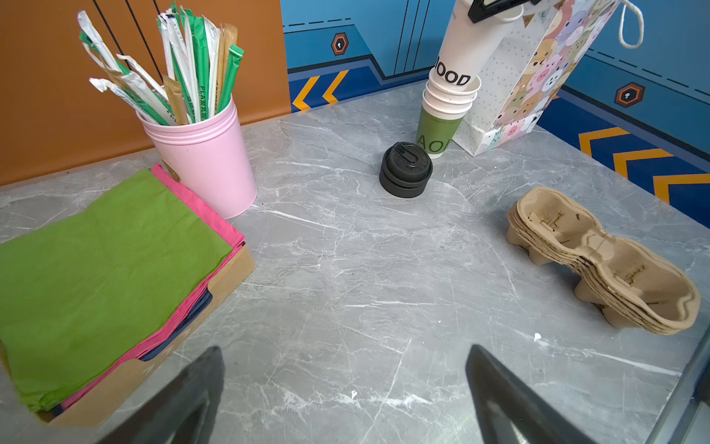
the black sip lid_width (meters): 0.09
the black sip lid depth estimate (meters): 0.42
